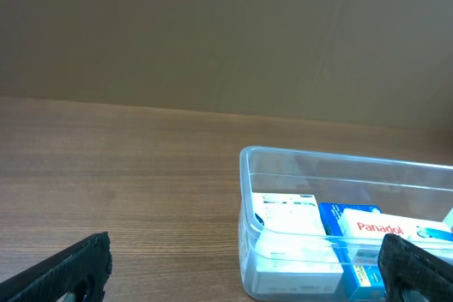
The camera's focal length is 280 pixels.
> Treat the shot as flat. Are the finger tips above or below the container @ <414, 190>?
below
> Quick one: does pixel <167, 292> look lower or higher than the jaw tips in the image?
lower
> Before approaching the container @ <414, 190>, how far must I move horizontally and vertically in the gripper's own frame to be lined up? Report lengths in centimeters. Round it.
right by 21 cm and down by 13 cm
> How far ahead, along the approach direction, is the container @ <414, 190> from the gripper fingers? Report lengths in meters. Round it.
approx. 0.22 m
